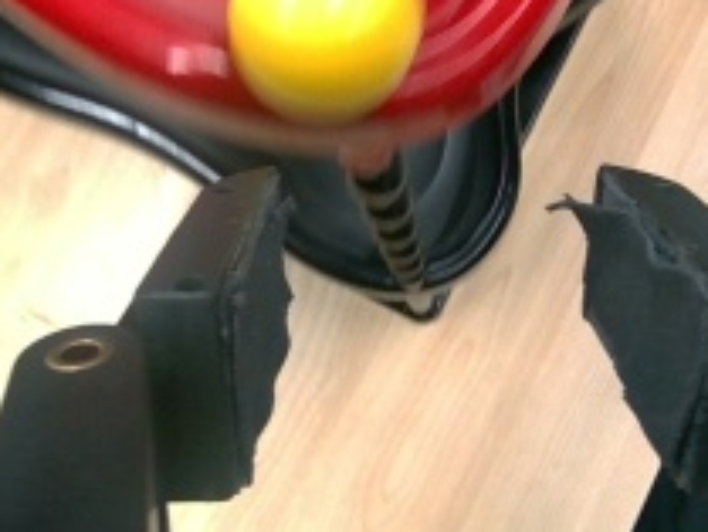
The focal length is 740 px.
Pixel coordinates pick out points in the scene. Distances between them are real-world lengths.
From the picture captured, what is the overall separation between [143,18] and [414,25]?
42 mm

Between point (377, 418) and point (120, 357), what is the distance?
37.6 centimetres

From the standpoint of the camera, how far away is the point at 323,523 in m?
0.43

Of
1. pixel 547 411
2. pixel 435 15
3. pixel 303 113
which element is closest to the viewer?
pixel 303 113

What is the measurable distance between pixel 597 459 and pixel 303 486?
0.562 ft

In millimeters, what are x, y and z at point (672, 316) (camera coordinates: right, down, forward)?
(38, 6, 86)

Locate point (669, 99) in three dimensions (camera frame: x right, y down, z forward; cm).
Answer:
(19.7, -10.4, 44.7)

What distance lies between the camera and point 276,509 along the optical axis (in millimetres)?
440

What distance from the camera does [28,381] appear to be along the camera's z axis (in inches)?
2.84

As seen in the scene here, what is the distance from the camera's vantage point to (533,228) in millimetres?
446

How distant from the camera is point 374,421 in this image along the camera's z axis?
0.44 m

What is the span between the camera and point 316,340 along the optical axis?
453 millimetres

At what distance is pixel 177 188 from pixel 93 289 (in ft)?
0.28

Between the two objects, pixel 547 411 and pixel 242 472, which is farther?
pixel 547 411

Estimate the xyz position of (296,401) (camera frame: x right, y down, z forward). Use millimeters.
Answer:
(-34, 81, 449)

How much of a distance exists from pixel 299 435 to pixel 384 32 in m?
0.37

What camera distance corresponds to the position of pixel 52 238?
490 mm

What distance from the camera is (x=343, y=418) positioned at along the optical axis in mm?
443

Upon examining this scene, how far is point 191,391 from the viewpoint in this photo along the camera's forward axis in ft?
0.27

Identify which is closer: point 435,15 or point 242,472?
point 242,472

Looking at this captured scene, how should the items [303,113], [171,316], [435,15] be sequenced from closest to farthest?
[171,316]
[303,113]
[435,15]

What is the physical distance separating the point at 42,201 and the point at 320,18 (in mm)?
443

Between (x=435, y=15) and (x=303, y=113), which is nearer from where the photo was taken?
(x=303, y=113)
